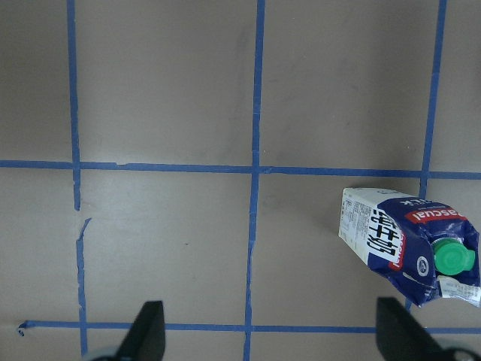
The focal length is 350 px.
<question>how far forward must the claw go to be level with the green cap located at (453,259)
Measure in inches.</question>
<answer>The green cap located at (453,259): 5.7 inches.</answer>
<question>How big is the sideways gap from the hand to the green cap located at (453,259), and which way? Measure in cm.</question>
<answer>Roughly 17.5 centimetres right for the green cap located at (453,259).</answer>
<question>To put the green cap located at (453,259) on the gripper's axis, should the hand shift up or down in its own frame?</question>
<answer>In the gripper's own frame, the vertical direction toward the green cap located at (453,259) is down.</answer>
